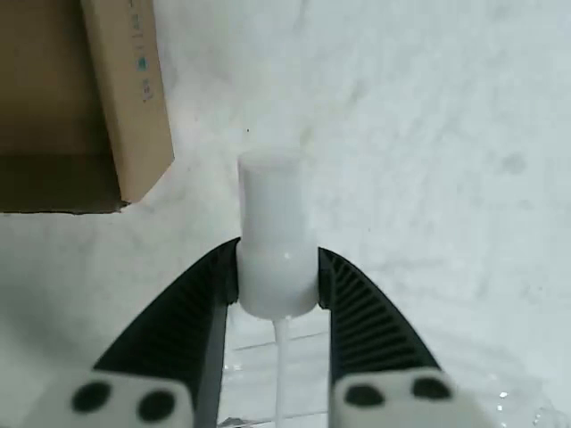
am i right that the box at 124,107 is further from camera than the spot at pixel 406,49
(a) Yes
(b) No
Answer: b
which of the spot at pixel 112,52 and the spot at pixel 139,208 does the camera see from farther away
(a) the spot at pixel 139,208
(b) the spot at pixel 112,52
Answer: a
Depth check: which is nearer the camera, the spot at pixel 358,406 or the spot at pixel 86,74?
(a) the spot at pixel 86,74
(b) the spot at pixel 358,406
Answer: b
